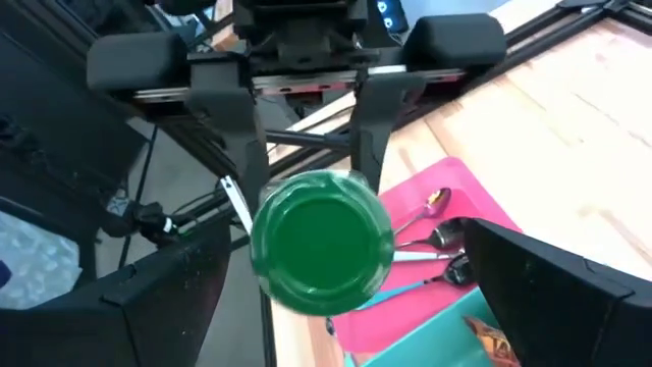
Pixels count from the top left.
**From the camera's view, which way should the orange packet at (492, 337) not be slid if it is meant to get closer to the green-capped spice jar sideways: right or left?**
right

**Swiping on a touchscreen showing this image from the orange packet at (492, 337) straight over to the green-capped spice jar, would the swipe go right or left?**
left

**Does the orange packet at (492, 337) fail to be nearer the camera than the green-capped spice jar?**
yes

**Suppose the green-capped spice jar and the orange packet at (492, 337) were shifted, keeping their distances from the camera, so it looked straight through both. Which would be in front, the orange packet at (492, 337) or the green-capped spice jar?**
the green-capped spice jar

